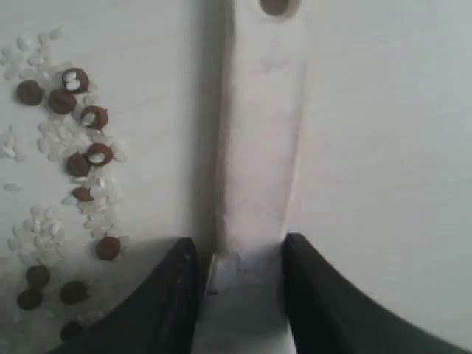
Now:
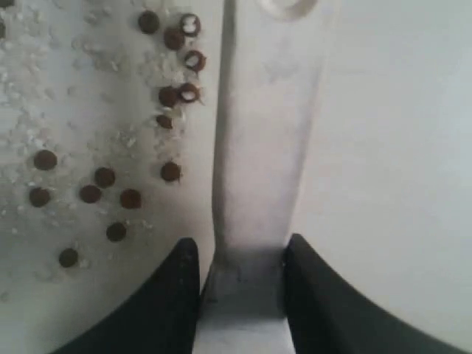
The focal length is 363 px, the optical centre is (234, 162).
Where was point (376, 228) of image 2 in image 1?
[367, 241]
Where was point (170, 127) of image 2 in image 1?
[92, 199]
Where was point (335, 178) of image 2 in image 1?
[298, 198]
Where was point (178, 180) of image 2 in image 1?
[120, 254]
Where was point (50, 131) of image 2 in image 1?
out of view
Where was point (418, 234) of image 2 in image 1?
[419, 234]
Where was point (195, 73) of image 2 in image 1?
[99, 130]
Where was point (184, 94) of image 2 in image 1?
[92, 159]
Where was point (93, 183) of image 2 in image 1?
[28, 286]
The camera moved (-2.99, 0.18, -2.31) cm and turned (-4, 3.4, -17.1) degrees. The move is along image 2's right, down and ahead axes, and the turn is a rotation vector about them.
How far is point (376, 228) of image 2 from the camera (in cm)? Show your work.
Match in image 1: (367, 241)
Lens distortion: small
Without the rotation = (367, 241) rotated by (4, -3.4, 17.1) degrees = (317, 245)
Shift in x = 317 − 376 = -59 px
Pixels from centre = 317 − 234 = 83 px
Depth = (focal length × move right − pixels from centre × move ahead) ÷ shift = (363 × (-2.99) − 83 × (-2.31)) ÷ (-59) = (-1085.37 − (-191.73)) ÷ (-59) = -893.64 ÷ (-59) = 15.1 cm
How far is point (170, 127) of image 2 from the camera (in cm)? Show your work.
Match in image 1: (92, 199)
Lens distortion: small
Without the rotation = (92, 199) rotated by (4, -3.4, 17.1) degrees = (66, 127)
Shift in x = 66 − 170 = -104 px
Pixels from centre = 66 − 234 = -168 px
Depth = (focal length × move right − pixels from centre × move ahead) ÷ shift = (363 × (-2.99) − (-168) × (-2.31)) ÷ (-104) = (-1085.37 − 388.08) ÷ (-104) = -1473.45 ÷ (-104) = 14.2 cm
